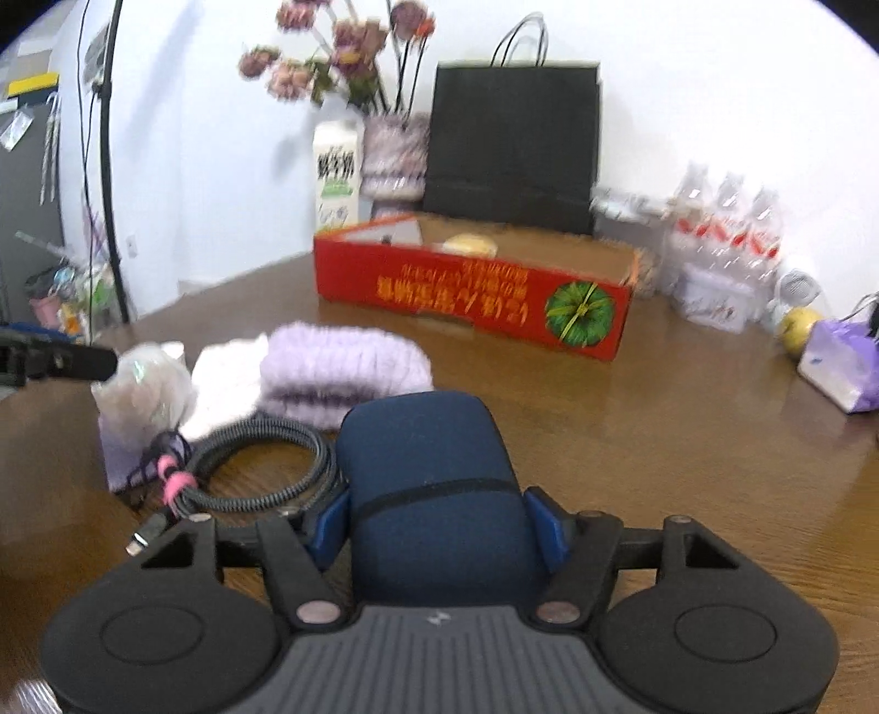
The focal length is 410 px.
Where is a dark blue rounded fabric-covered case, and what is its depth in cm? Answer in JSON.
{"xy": [440, 526], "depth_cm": 11.4}
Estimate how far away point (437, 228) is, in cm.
57.4
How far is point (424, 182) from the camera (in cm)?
57.6
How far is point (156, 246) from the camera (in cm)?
113.2
